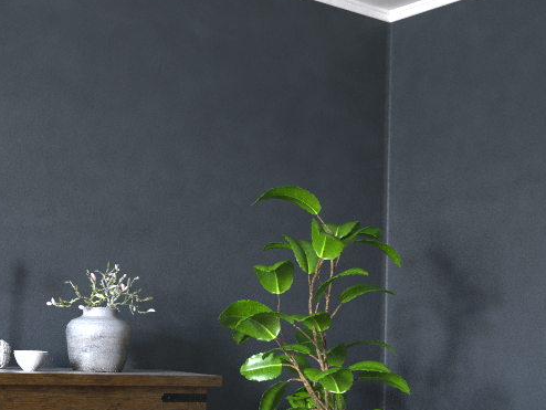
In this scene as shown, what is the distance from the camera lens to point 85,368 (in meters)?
3.49

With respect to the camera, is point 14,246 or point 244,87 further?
point 244,87

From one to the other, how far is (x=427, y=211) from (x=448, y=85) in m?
0.61

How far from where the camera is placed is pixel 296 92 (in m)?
4.66

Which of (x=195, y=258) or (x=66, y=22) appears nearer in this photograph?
(x=66, y=22)

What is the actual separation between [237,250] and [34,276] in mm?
991

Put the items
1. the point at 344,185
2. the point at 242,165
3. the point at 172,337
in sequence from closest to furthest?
the point at 172,337
the point at 242,165
the point at 344,185

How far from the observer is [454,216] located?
4632 millimetres

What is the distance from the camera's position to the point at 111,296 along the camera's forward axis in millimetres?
3928

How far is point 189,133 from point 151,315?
81 centimetres

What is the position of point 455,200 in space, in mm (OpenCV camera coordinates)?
(842, -20, 4639)

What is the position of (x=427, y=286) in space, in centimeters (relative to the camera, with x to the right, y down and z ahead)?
(72, 39, 471)

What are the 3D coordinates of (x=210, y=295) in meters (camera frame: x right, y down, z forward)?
(-0.27, 0.39, 4.24)

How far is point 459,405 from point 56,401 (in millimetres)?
1990

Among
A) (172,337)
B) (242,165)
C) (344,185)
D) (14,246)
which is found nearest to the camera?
(14,246)

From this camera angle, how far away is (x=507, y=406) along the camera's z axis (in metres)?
4.29

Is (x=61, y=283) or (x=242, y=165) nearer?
(x=61, y=283)

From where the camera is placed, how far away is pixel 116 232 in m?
3.97

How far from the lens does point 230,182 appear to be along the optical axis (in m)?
4.36

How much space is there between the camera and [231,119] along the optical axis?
14.4 feet

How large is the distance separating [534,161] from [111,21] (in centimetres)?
190

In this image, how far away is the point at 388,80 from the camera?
506cm

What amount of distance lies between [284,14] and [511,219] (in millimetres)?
1396
